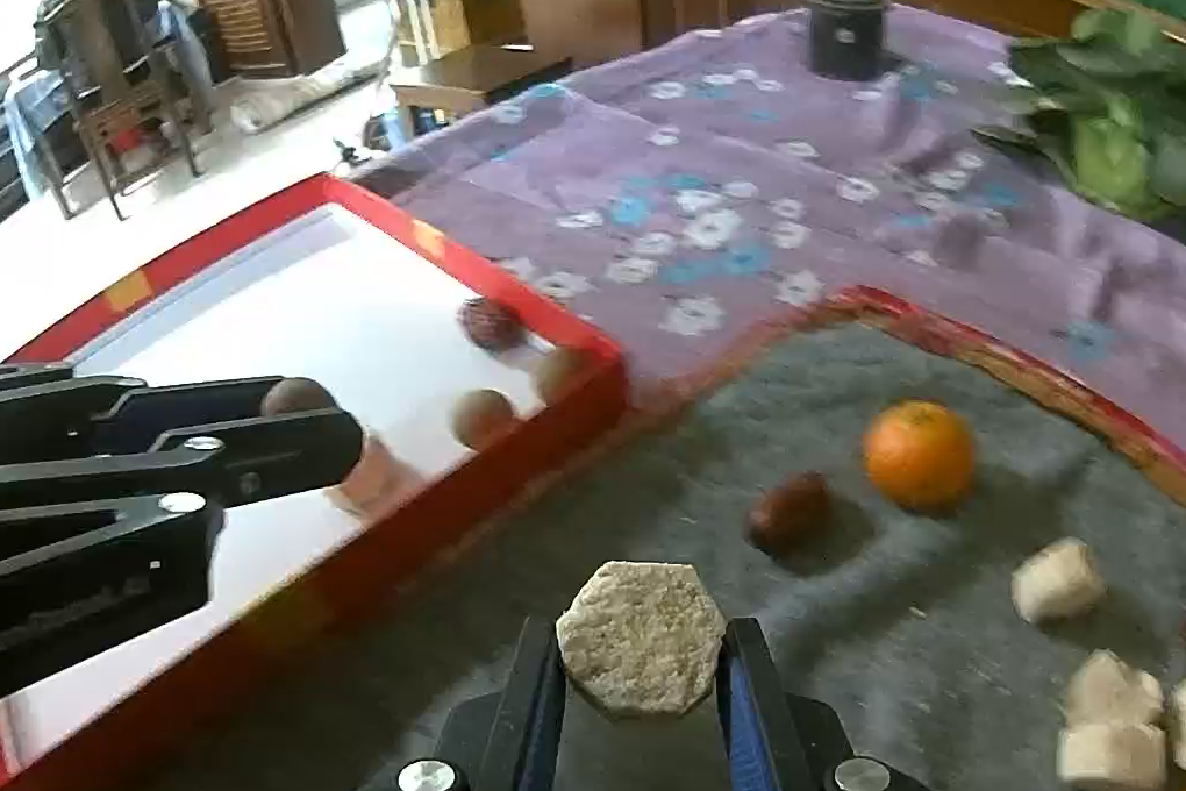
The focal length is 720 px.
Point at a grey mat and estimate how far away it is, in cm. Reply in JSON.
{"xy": [913, 682], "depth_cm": 17.4}
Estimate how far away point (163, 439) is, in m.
0.121
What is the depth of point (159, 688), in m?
0.158
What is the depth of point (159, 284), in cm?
32.4
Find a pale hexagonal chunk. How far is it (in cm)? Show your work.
Location: (642, 647)
Edge pixels: (557, 639), (722, 639)
Size in pixels = 722 − 557 = 165 px
True size ≈ 2.6 cm
Depth = focal length × true size ÷ size in pixels = 720 × 2.6 ÷ 165 = 11.3 cm
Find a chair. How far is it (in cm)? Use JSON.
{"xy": [93, 42], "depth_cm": 177.6}
